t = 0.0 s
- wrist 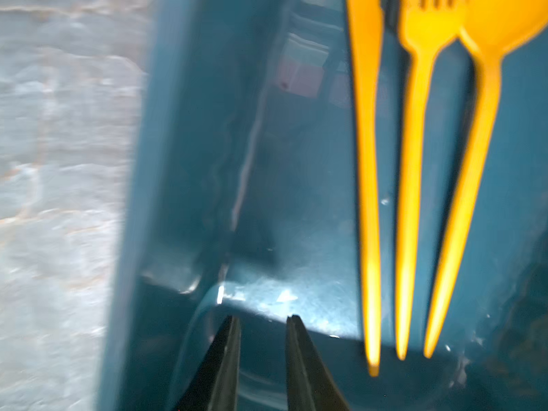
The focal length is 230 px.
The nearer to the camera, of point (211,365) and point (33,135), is point (211,365).
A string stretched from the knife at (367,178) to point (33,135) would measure 149 mm.
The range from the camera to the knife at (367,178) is 102 mm.
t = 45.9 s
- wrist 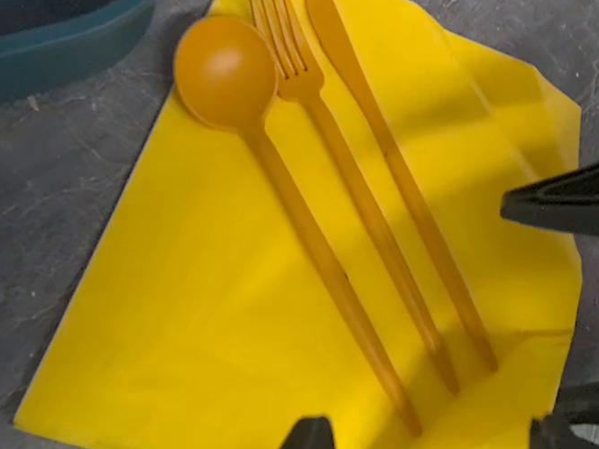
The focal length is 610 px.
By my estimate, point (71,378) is 234 mm from the camera.
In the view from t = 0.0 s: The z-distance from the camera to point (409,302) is 114 mm.
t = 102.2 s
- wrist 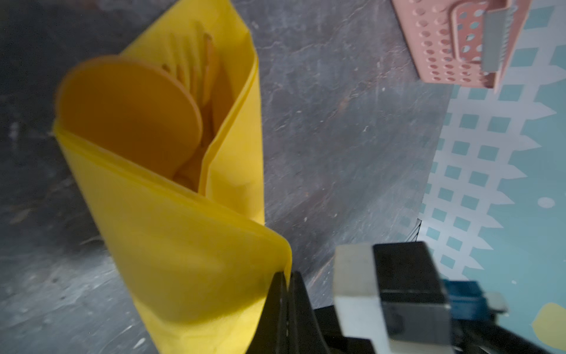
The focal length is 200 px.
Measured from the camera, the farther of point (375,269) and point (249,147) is point (249,147).
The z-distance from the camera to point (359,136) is 212 mm.
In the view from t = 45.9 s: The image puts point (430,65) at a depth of 280 mm.
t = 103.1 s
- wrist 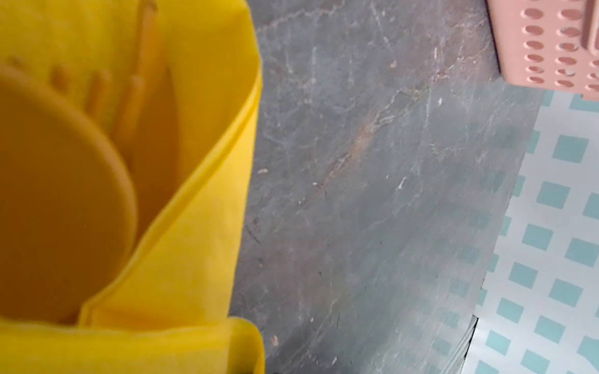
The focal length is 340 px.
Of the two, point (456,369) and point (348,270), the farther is point (456,369).
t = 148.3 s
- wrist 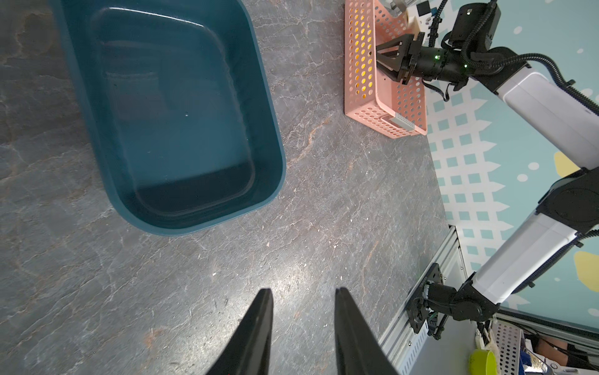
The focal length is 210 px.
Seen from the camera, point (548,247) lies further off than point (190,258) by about 125 mm.
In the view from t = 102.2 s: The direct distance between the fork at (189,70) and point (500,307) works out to 174 mm.
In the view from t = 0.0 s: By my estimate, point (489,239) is 109 mm from the camera.
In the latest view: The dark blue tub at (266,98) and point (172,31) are 135 mm apart.
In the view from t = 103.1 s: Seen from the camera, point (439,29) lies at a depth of 167 mm.
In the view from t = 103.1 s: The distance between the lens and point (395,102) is 155 mm.
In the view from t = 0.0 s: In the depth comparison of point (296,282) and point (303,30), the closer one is point (303,30).
